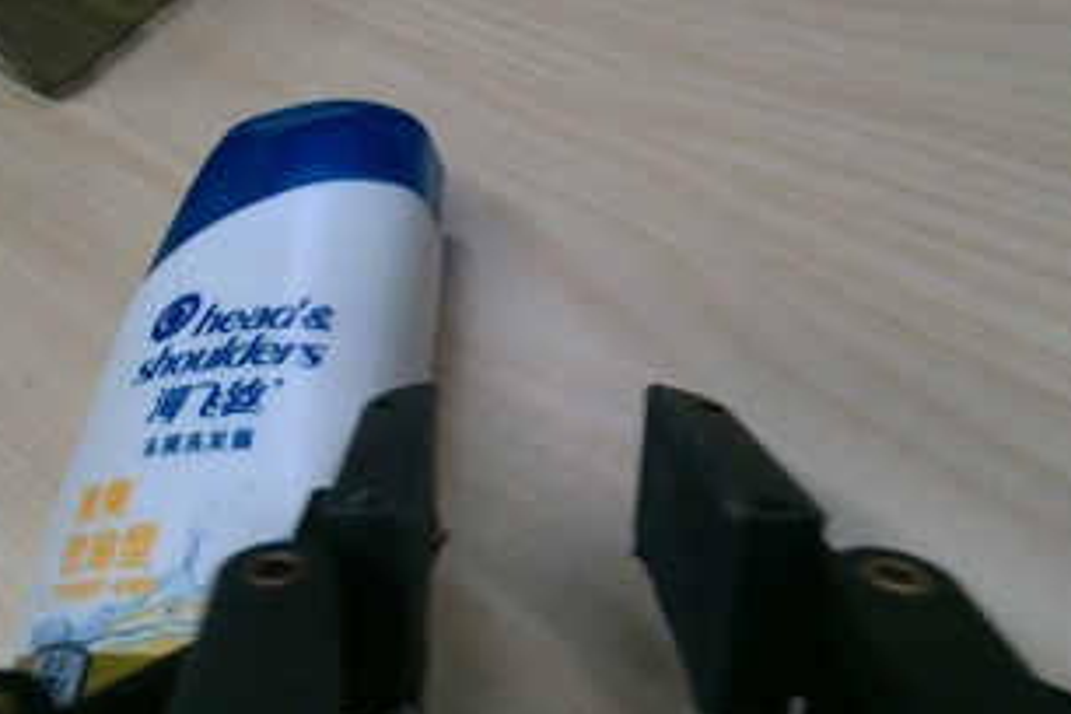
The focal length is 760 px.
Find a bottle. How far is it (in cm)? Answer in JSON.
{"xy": [278, 327], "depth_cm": 11.4}
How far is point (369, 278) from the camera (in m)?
0.122
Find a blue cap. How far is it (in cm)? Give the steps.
Location: (337, 138)
Edges: (189, 192), (434, 151)
Apparent span = sqrt((434 - 189)^2 + (192 - 151)^2) = 248 px
Real span: about 4.6 cm
Distance = focal length * real span / apparent span = 760 * 4.6 / 248 = 14.1 cm
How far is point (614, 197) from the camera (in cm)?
16.1
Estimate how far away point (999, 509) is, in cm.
12.1
